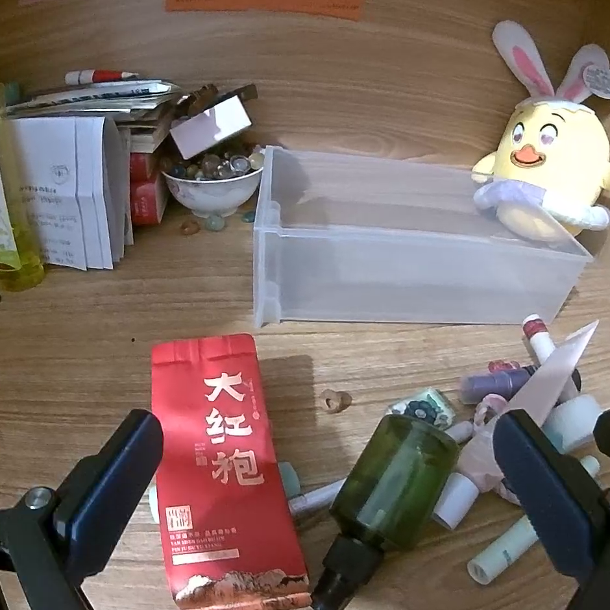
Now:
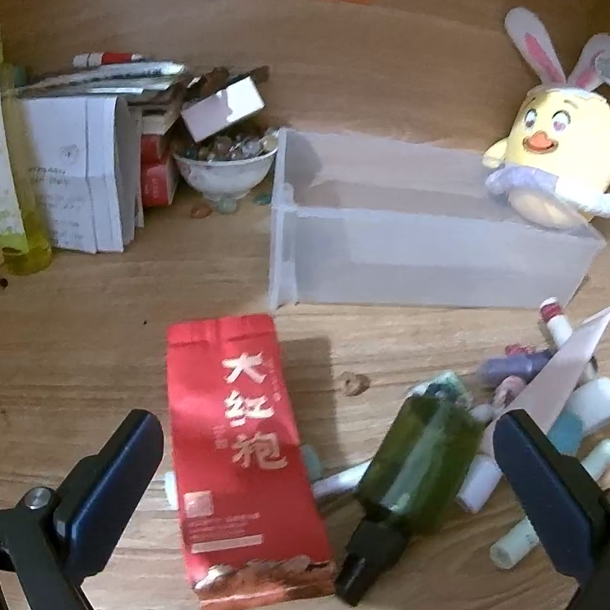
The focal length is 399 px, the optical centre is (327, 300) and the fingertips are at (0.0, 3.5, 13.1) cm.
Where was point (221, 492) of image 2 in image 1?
[200, 507]
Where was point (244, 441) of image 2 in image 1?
[223, 458]
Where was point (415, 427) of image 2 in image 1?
[392, 445]
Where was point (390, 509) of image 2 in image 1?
[366, 525]
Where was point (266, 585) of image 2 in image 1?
[243, 596]
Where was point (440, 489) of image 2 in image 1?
[416, 506]
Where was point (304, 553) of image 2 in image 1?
[279, 567]
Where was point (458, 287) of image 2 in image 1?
[444, 304]
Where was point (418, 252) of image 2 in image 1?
[402, 270]
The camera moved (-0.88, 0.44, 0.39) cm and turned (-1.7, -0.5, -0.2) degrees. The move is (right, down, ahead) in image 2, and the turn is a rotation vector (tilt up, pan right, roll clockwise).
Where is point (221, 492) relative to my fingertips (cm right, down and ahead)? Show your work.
Same point in image 1: (200, 507)
Lens distortion: too large to triangulate
Depth by eye ~ 13.9 cm
Right of the camera ~ -4.1 cm
Down from the camera ~ 7.5 cm
From the fingertips = (right, down, depth) - fingertips = (-4.1, 7.5, 13.9) - (0.0, 3.5, 13.1) = (-4.1, 4.0, 0.8) cm
Would the fingertips close on that exact spot? no
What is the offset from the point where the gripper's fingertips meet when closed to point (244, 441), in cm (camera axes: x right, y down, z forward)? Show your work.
Same point in image 1: (223, 458)
Lens distortion: too large to triangulate
Depth by eye ~ 15.9 cm
Right of the camera ~ -3.5 cm
Down from the camera ~ 6.0 cm
From the fingertips = (right, down, depth) - fingertips = (-3.5, 6.0, 15.9) - (0.0, 3.5, 13.1) = (-3.5, 2.5, 2.8) cm
Would the fingertips close on that exact spot? no
